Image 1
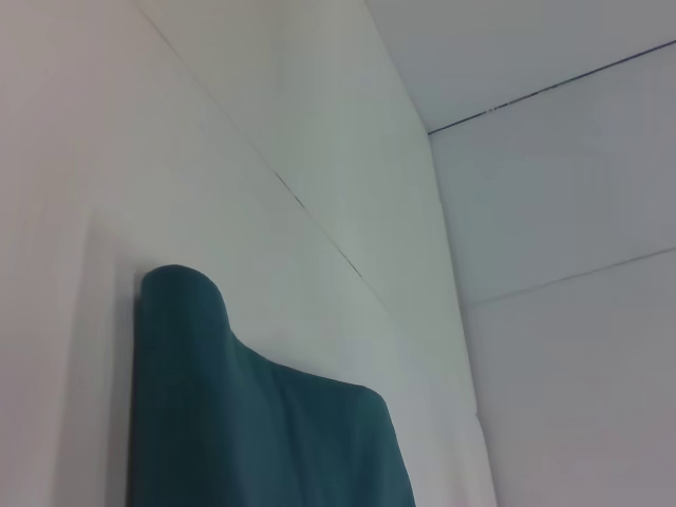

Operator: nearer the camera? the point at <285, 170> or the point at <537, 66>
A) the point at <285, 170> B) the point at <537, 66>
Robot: A) the point at <285, 170>
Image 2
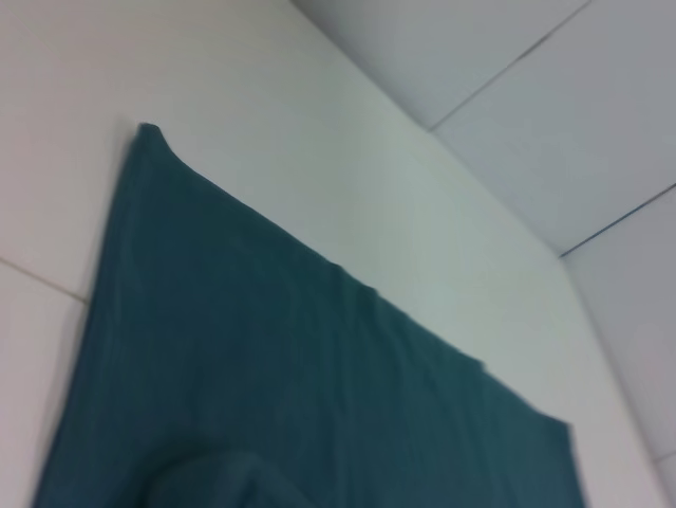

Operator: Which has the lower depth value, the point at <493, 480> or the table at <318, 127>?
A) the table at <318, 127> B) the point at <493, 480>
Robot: B) the point at <493, 480>
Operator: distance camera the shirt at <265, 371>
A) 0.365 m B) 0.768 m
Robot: A) 0.365 m
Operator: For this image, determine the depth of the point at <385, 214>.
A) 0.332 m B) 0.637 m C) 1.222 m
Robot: B) 0.637 m
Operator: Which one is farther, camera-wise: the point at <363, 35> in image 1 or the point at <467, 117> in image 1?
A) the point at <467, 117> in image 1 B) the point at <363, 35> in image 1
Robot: A) the point at <467, 117> in image 1
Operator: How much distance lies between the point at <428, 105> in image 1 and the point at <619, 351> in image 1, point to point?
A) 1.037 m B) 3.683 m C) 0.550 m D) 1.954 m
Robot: C) 0.550 m
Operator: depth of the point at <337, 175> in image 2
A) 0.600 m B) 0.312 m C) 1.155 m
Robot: A) 0.600 m
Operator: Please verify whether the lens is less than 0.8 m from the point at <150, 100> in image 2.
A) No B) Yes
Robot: B) Yes
